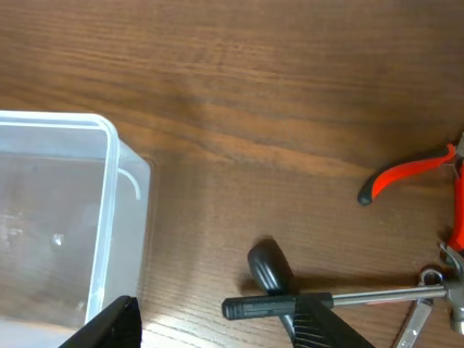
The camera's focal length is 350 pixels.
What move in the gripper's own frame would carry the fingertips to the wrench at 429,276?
16.8 centimetres to the right; 9.8 centimetres down; 14.8 centimetres forward.
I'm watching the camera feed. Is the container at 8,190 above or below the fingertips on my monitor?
Above.
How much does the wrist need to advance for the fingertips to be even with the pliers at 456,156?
Roughly 19.1 centimetres.
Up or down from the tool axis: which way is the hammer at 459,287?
Down.
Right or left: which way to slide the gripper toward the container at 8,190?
Left.
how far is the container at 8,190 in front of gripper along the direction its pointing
Roughly 25.0 centimetres.
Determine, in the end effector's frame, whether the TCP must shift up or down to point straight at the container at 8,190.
Down.
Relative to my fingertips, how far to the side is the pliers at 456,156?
19.1 centimetres to the right.
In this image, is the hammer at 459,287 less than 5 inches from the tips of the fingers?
No.
